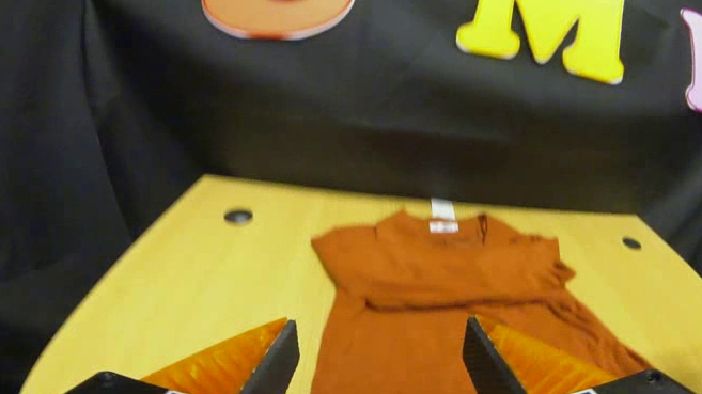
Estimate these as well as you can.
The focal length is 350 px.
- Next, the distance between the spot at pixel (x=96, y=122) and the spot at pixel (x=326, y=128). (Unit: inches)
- 20.2 inches.
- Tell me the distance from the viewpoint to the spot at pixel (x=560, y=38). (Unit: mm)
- 469 millimeters.
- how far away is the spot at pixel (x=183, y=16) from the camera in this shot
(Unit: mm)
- 496 millimeters.
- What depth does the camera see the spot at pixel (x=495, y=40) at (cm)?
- 49.1 centimeters.
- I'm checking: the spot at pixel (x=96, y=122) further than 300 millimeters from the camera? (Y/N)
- Y.
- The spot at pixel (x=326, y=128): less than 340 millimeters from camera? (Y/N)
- N.
